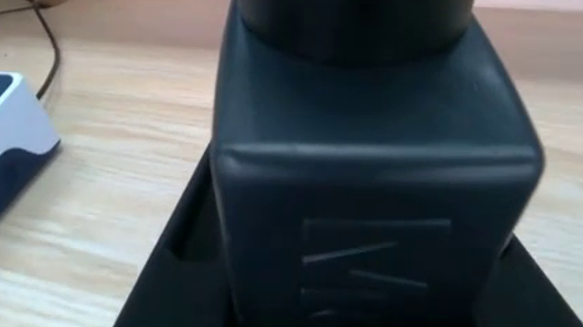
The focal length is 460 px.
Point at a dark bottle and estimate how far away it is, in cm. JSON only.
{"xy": [378, 150], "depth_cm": 5.1}
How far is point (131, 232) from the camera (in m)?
0.29
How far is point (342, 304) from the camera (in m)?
0.07
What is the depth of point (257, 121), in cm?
5.4
